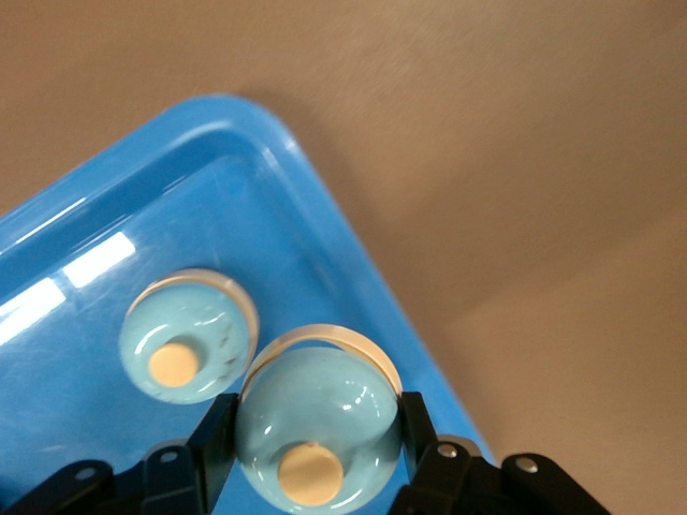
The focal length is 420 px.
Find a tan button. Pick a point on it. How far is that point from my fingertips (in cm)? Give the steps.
Where the fingertips would meet: pixel (318, 410), depth ~ 16.4 cm
Tan button: pixel (311, 471), depth ~ 12.0 cm
Forward = object depth - fingertip depth = 12.0 - 16.4 = -4.4 cm
Right of the fingertips ~ 0.1 cm
Down from the fingertips ~ 0.2 cm
Straight-line distance = sqrt(forward**2 + right**2 + down**2) = sqrt((-4.4)**2 + 0.1**2 + 0.2**2) = 4.4 cm
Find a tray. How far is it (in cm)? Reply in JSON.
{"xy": [210, 187], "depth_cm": 20.5}
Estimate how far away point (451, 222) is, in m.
0.225
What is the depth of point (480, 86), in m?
0.211
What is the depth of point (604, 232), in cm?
23.7
